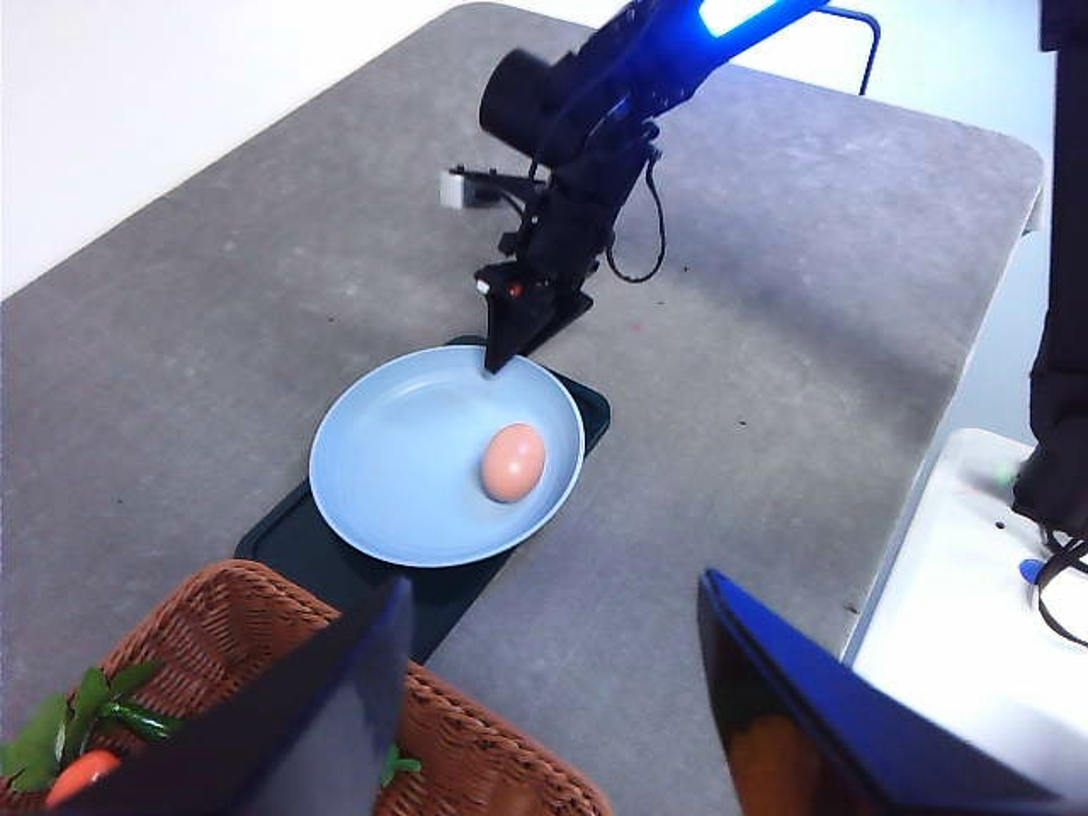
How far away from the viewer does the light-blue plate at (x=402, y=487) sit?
58.0 centimetres
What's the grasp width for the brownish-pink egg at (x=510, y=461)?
4.4 centimetres
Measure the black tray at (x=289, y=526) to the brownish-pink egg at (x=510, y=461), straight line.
16.9 centimetres
